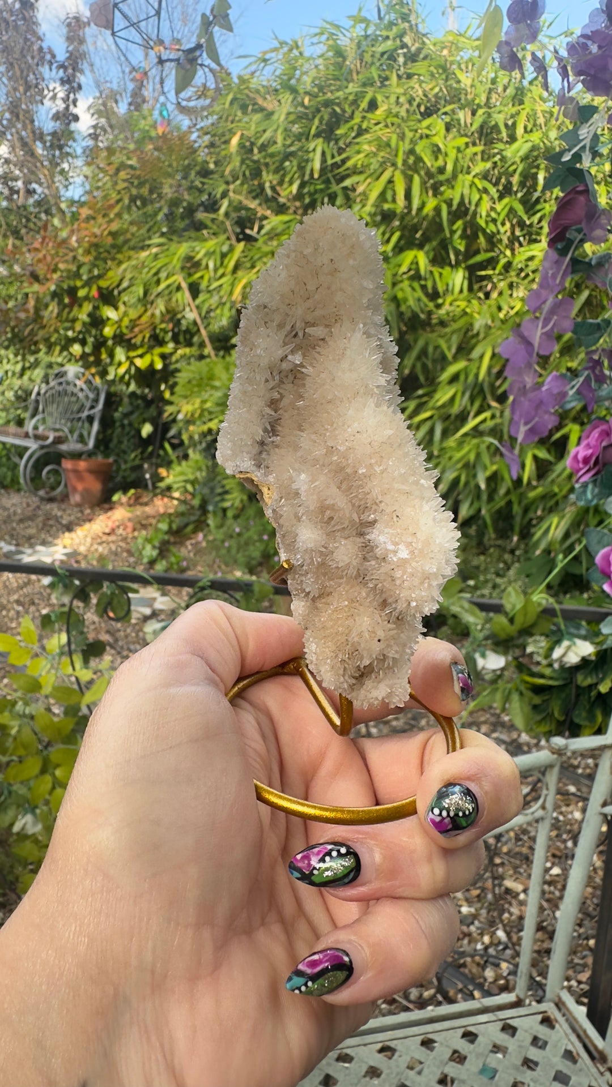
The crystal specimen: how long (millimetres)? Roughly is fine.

106 mm

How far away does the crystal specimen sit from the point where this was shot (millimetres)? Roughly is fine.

182 mm

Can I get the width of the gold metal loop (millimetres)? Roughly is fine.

52 mm

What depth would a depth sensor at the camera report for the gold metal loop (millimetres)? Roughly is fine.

221 mm

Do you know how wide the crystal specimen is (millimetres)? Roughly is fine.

42 mm

